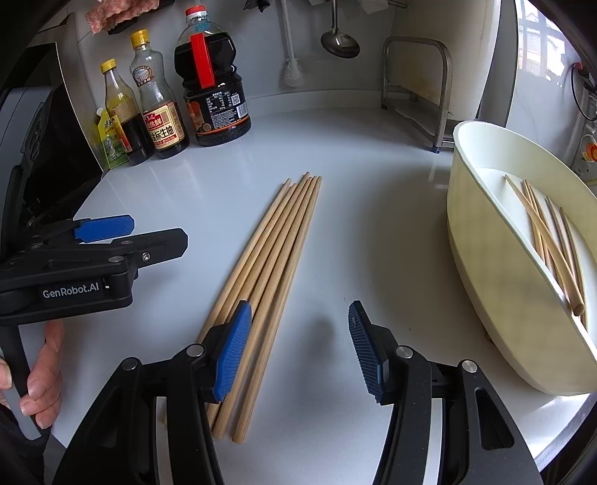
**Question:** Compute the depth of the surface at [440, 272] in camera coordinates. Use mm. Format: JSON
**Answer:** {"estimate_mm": 152}

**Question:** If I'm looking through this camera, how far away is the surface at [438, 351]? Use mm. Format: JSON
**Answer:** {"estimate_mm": 117}

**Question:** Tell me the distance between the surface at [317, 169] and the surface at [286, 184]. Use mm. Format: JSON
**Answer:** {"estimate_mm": 49}

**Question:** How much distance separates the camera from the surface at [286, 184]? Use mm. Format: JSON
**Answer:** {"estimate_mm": 226}

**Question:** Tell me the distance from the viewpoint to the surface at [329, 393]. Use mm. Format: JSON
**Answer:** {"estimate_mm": 112}

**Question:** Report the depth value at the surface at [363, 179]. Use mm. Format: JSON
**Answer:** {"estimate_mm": 229}

